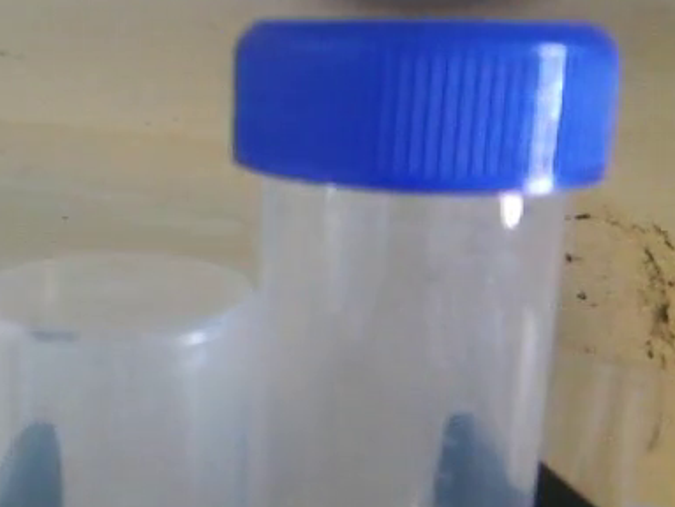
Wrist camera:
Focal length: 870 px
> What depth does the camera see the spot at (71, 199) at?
7.4 in
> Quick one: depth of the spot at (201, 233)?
7.5 in
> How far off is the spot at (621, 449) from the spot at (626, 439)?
0.1 in
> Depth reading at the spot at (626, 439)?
7.7 in
